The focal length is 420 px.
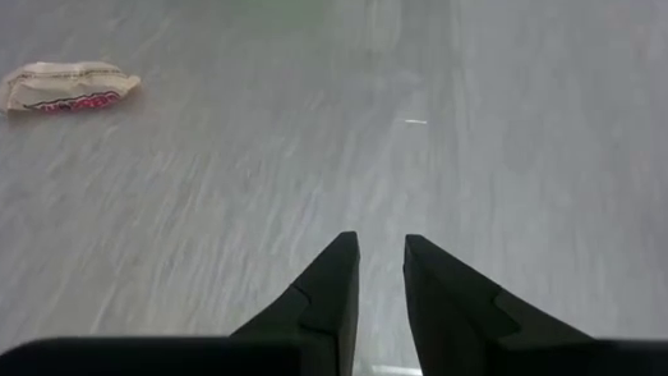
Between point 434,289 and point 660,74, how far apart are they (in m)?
0.288

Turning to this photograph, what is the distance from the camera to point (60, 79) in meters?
0.238

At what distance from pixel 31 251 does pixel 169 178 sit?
0.072m

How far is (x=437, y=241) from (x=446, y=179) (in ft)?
0.123

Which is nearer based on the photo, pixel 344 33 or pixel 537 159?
pixel 537 159

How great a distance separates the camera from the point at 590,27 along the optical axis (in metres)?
0.292

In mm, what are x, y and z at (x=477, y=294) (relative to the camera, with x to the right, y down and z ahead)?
(25, 18, 71)

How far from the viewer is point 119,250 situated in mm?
205

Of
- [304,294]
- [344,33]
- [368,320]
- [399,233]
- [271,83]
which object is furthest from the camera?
[344,33]

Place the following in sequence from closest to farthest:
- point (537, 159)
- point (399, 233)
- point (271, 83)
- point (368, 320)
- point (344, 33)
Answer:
point (368, 320), point (399, 233), point (537, 159), point (271, 83), point (344, 33)

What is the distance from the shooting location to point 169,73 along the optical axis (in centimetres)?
26.8

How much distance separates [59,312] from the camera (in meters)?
0.190

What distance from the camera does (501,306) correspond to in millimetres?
67

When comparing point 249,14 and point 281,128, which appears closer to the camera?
point 281,128

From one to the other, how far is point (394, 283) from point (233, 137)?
0.401 feet

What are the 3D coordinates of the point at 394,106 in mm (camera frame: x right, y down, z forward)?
(37, -50, 253)

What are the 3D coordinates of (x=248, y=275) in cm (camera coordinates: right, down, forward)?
(-4.0, 4.1, 19.8)

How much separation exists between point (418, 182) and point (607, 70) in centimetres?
16.3

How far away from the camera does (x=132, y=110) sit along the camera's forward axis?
25.1 cm

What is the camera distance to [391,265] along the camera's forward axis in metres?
0.201

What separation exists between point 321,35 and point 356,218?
144 mm

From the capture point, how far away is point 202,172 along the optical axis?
229 mm

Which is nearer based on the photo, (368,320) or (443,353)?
(443,353)
